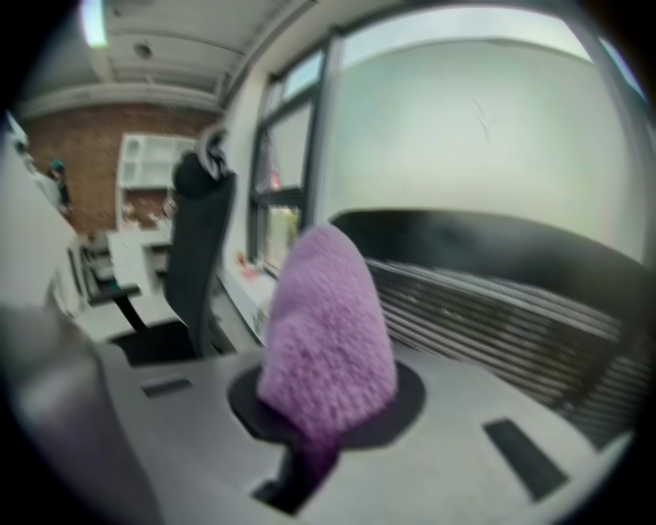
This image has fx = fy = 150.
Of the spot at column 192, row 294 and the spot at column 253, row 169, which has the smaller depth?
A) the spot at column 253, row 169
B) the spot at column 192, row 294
B
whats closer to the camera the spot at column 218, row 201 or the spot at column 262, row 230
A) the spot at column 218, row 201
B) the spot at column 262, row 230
A
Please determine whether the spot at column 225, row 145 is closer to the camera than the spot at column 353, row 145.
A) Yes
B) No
B
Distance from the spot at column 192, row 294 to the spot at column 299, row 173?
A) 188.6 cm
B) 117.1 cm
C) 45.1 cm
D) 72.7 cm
B
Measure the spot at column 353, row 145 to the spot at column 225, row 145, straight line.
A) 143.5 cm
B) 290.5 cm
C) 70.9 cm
A
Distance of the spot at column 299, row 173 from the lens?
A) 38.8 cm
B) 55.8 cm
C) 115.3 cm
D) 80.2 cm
C
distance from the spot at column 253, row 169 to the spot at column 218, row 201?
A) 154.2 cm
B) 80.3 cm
A
